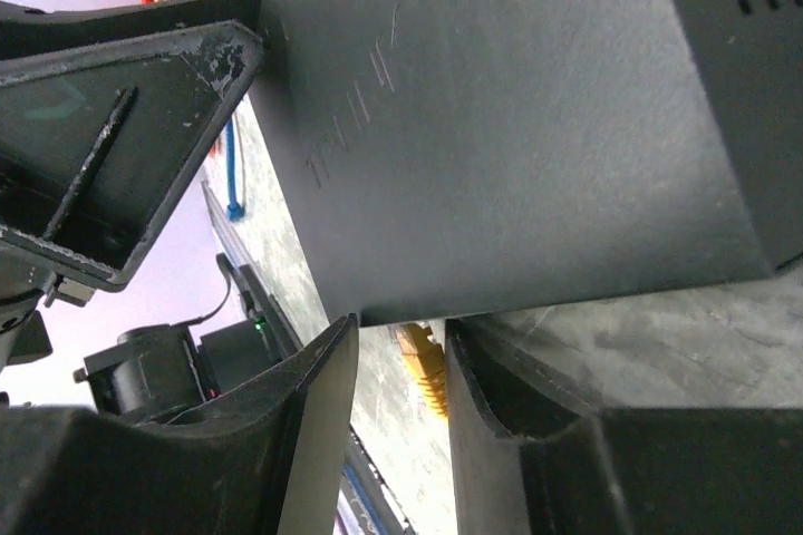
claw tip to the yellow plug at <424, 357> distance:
12 millimeters
